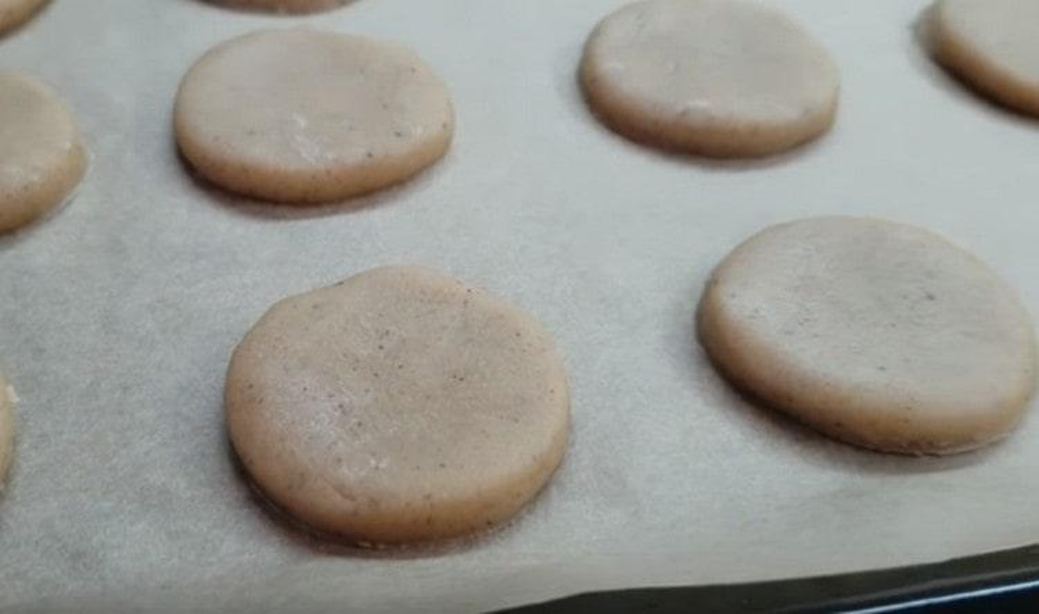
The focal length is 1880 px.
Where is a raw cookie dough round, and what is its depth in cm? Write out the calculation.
Position in the image: (396, 406)
Edge pixels: (227, 401), (568, 415)
Size in pixels = sqrt((568 - 227)^2 + (415 - 401)^2) = 341 px
Physical size ≈ 6.0 cm
Depth = focal length * physical size / size in pixels = 1880 * 6.0 / 341 = 33.1 cm
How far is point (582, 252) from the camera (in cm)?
37.9
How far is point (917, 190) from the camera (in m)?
0.400
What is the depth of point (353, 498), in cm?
31.6
